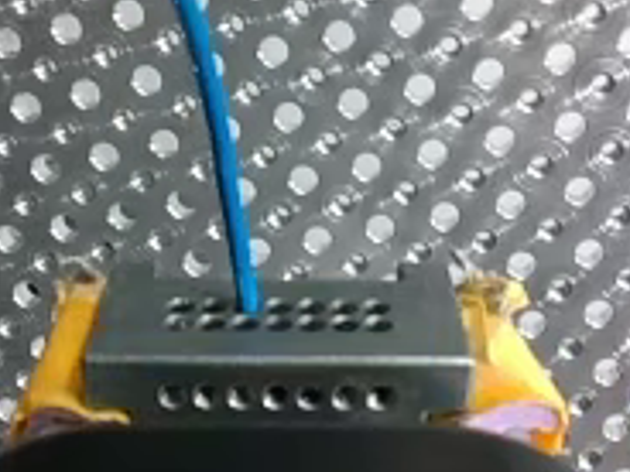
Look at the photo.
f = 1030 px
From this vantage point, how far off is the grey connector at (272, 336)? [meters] Roughly 0.113 m
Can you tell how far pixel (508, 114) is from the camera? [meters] Roughly 0.332 m
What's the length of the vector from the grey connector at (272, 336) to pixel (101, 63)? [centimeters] Roughly 24.6 cm
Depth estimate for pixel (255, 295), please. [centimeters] Roughly 11.8 cm
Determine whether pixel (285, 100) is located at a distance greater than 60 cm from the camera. No
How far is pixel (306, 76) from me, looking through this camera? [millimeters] Roughly 336 mm
